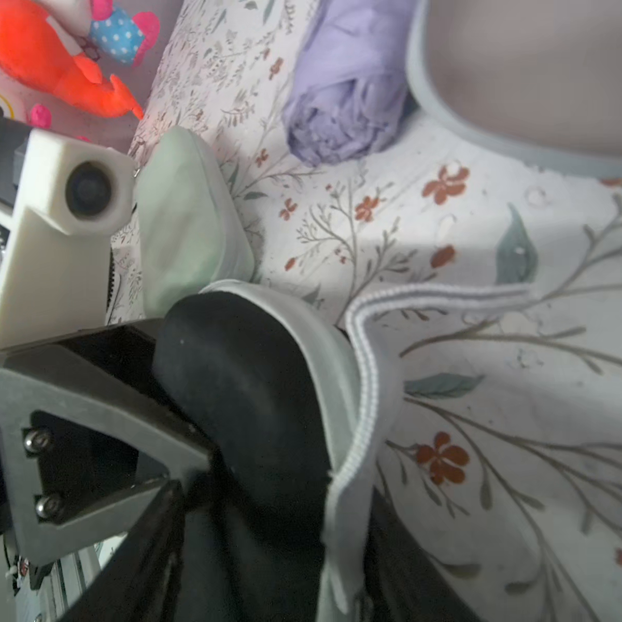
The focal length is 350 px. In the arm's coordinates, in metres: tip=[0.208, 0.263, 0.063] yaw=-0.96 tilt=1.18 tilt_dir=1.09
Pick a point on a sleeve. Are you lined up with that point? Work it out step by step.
Sleeve: pixel (249, 409)
Going straight down, the gripper lands at: (269, 503)
Gap right in the picture ≈ 0.012 m (measured in the arm's xy plane; from this camera angle, the point appears left of the landing spot)
Gap up in the picture ≈ 0.019 m
Picture right, in the arm's axes = (cos(yaw), sin(yaw)) = (cos(-0.96), sin(-0.96)) = (0.574, -0.819)
Picture up, in the arm's axes = (-sin(yaw), cos(yaw)) = (0.819, 0.574)
Move = gap right × picture right + gap up × picture up = 0.012 × (0.574, -0.819) + 0.019 × (0.819, 0.574) = (0.022, 0.001) m
Goal = tip + move = (0.208, 0.263) + (0.022, 0.001) = (0.230, 0.264) m
Distance to move = √(0.022² + 0.001²) = 0.022 m
Lined up (within 0.02 m)? 0.022 ≥ 0.02, so no
